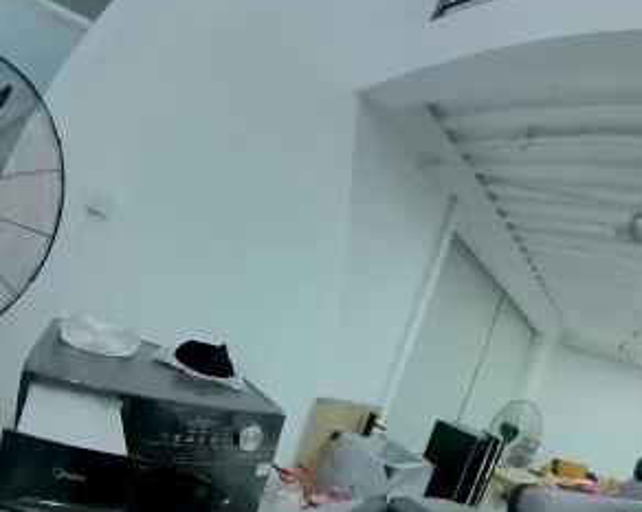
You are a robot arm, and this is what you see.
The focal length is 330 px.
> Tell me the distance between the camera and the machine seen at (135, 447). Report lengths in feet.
Close to 1.9 feet.
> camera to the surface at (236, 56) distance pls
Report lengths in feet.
About 4.8 feet.
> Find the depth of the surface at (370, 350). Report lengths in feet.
The camera is 6.8 feet from the surface at (370, 350).
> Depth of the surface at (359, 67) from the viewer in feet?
Close to 6.1 feet.
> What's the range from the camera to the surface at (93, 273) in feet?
It's 3.9 feet away.
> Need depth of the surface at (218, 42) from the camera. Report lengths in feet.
Its depth is about 4.6 feet.
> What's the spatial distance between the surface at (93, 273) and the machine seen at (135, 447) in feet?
My estimate is 2.8 feet.
